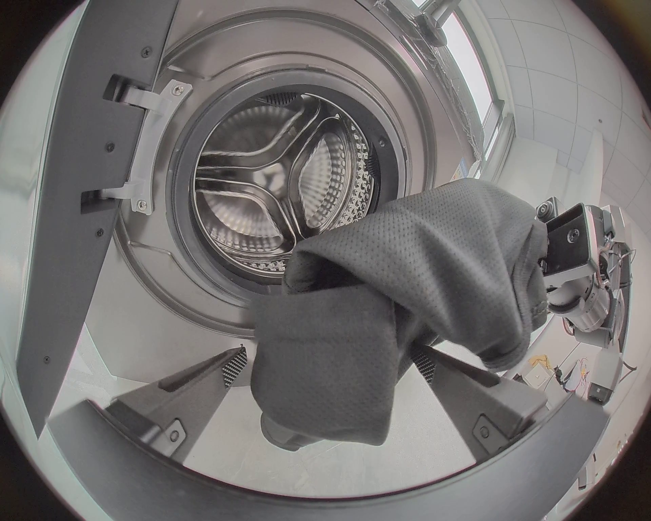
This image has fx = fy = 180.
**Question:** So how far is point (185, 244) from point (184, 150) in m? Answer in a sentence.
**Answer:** A straight line from point (185, 244) to point (184, 150) would be 0.100 m long.

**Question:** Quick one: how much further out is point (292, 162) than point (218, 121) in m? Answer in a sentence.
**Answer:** Relative to the camera, point (292, 162) is deeper than point (218, 121) by 0.303 m.

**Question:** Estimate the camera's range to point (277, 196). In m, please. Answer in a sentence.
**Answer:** The scene depth at point (277, 196) is 0.462 m.

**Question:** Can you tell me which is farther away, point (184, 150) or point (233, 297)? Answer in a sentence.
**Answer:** Out of point (184, 150) and point (233, 297), the one further from the camera is point (233, 297).

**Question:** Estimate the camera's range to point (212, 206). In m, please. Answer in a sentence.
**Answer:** The picture puts point (212, 206) at a depth of 0.400 m.

